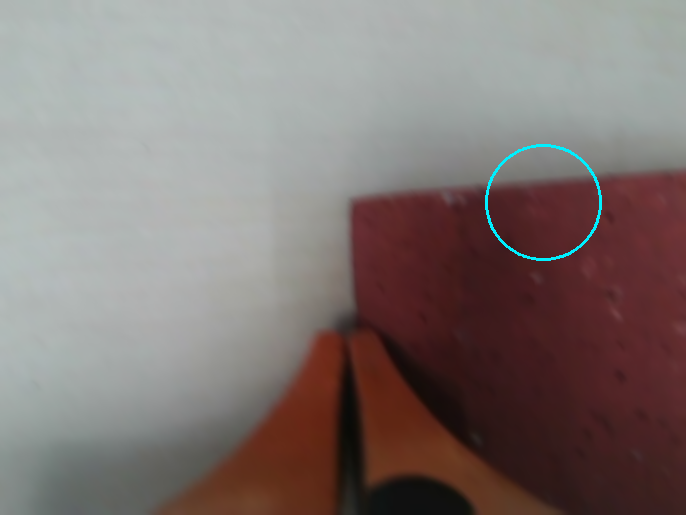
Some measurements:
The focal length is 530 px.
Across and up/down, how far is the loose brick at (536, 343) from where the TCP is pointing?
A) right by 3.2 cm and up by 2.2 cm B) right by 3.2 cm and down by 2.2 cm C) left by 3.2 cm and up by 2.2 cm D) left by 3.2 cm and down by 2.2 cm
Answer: A
